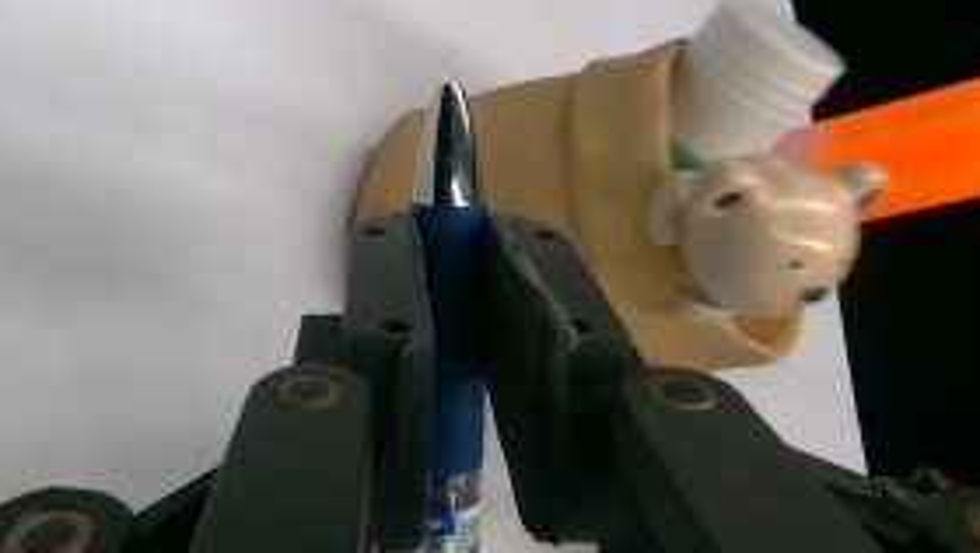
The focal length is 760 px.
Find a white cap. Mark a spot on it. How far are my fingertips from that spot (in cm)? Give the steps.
Where the fingertips would meet: at (466, 286), depth ≈ 11.2 cm
White cap: at (761, 71), depth ≈ 13.6 cm
Forward = object depth - fingertip depth = 13.6 - 11.2 = 2.4 cm
Right of the fingertips ≈ 5.5 cm
Down from the fingertips ≈ -3.8 cm
Straight-line distance = sqrt(forward^2 + right^2 + down^2) = sqrt(2.4^2 + 5.5^2 + (-3.8)^2) = 7.1 cm
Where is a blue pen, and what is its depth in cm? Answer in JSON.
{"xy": [449, 379], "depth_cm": 9.9}
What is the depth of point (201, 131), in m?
0.158
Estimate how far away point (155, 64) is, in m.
0.153
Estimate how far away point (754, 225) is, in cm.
11.6
